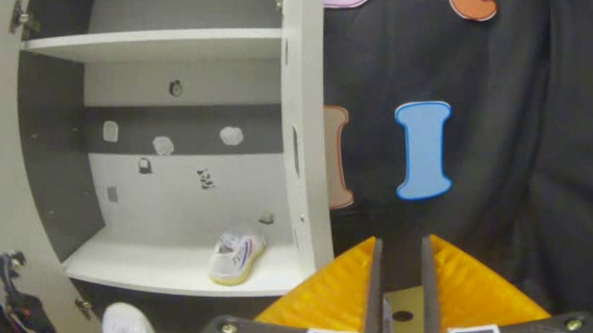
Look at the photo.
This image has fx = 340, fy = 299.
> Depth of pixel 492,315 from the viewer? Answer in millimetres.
About 82 millimetres
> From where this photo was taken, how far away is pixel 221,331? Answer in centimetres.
About 8.5 centimetres
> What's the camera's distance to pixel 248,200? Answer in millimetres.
About 791 millimetres
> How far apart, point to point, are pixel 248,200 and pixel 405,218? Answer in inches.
About 17.0 inches
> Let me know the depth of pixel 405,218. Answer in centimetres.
About 90.6 centimetres
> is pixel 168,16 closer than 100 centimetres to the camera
Yes
